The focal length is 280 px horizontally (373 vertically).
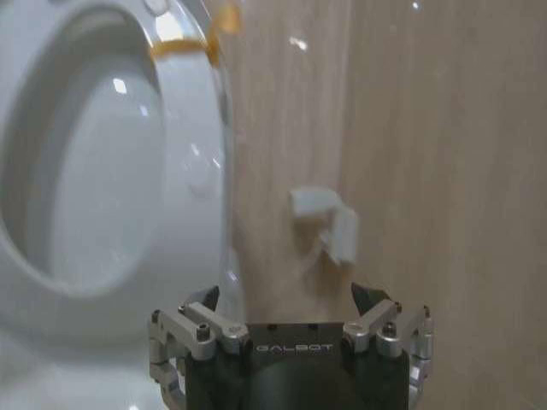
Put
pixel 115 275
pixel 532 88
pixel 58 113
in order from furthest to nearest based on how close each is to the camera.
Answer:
1. pixel 58 113
2. pixel 115 275
3. pixel 532 88

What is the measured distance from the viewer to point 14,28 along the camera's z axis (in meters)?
0.368

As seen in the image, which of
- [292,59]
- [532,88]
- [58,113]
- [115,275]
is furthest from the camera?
[292,59]

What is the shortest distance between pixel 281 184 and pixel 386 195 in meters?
0.299

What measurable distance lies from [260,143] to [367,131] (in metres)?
0.275

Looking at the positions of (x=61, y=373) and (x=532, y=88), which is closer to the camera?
(x=532, y=88)

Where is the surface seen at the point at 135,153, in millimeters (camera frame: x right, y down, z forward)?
(-222, -66, 434)

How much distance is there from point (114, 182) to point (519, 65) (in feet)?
1.733

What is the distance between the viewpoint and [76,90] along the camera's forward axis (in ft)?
1.374

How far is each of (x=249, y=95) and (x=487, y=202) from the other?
56.9 centimetres

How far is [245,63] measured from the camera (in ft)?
2.408

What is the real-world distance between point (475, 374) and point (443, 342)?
0.052m

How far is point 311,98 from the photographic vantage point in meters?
0.762

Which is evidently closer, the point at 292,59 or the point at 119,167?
the point at 119,167

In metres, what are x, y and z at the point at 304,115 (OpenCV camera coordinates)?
(0.074, -0.192, 0.760)

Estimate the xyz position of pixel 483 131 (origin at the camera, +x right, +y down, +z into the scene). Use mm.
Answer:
(242, -69, 327)

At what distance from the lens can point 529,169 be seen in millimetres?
273

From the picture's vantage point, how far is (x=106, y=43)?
41.6 cm

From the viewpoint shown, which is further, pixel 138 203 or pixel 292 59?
pixel 292 59

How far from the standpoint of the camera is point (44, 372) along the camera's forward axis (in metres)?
0.383

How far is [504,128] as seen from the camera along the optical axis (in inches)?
11.87

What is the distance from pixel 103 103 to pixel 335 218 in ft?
1.546

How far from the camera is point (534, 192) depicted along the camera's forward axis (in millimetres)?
268
